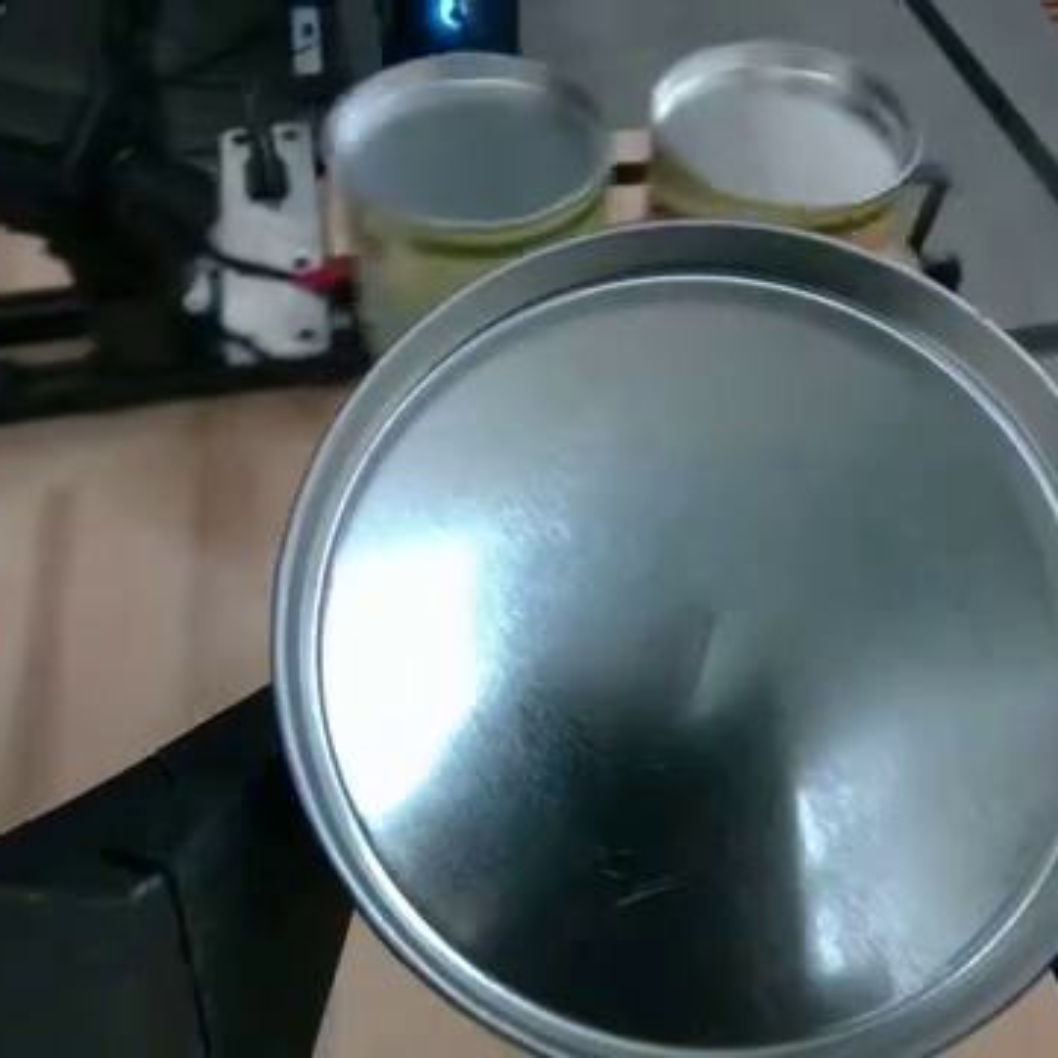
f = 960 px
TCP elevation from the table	0.283 meters
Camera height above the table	0.383 meters
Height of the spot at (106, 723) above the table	0.000 meters
